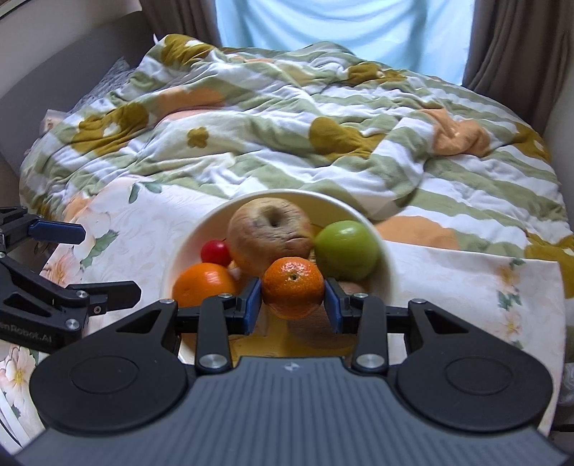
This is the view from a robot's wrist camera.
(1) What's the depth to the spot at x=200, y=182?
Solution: 60.5 centimeters or so.
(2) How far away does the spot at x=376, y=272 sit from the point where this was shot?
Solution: Its depth is about 20.7 centimeters.
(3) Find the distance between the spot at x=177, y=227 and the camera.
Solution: About 28.8 centimeters from the camera.
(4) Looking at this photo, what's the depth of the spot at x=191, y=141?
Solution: Approximately 64.7 centimeters.
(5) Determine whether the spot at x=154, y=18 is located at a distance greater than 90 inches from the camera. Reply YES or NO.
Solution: NO
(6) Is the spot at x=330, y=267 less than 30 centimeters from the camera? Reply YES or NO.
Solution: YES
